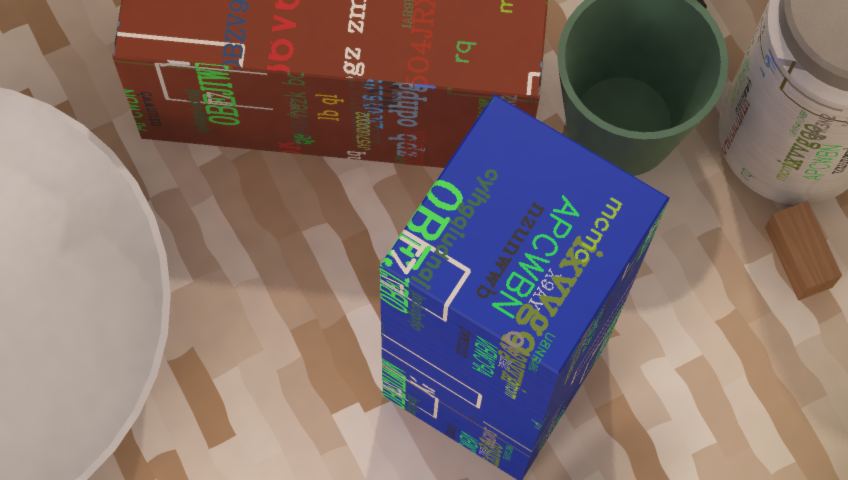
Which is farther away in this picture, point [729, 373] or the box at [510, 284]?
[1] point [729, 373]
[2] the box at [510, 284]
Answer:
1
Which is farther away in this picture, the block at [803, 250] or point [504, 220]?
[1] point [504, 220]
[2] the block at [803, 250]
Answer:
2
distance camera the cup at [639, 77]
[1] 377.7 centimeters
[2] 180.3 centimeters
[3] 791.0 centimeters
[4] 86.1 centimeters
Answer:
4
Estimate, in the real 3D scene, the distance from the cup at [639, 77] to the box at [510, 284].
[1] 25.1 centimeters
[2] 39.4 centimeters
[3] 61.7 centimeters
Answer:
1
